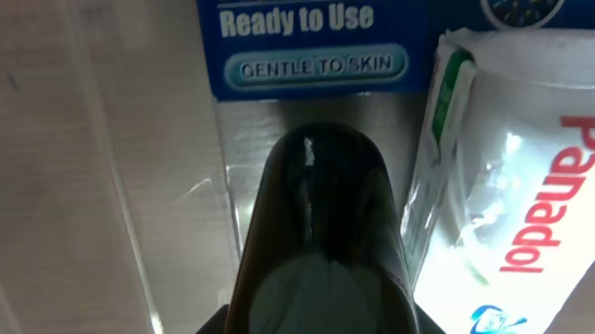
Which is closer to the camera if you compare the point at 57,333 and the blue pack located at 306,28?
The closer one is the blue pack located at 306,28.
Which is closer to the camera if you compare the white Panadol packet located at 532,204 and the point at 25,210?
The closer one is the white Panadol packet located at 532,204.
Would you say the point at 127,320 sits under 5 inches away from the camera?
No
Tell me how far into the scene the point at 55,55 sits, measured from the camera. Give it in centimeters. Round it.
That's 14 centimeters.
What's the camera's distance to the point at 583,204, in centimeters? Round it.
Approximately 9 centimeters.
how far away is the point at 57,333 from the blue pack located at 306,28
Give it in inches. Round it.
About 7 inches apart.
